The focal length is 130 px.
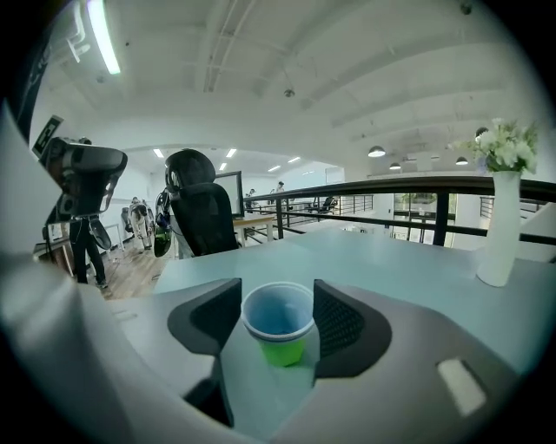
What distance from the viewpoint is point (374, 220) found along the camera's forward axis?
0.70 meters

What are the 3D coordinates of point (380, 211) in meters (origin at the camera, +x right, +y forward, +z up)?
(5.516, 6.059, 0.299)

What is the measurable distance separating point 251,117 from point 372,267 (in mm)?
3712

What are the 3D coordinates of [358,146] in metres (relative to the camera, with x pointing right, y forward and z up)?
(3.403, 4.723, 3.015)

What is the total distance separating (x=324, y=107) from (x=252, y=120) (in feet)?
7.02

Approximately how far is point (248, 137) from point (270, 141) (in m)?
0.66

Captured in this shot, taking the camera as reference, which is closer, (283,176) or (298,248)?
(298,248)

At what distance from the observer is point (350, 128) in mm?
3816

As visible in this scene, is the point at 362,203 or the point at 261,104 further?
the point at 362,203

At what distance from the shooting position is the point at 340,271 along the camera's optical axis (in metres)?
0.31

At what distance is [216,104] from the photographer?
2.25 m

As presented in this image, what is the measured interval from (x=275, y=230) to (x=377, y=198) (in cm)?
631.7

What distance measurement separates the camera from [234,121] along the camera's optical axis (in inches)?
102.43

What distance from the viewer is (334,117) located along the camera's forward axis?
3430mm

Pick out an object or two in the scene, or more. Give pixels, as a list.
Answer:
- blue cup [279, 311]
- green cup [284, 352]

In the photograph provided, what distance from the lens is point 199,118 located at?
2.17 meters

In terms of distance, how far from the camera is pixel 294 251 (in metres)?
0.46

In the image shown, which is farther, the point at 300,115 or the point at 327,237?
the point at 300,115
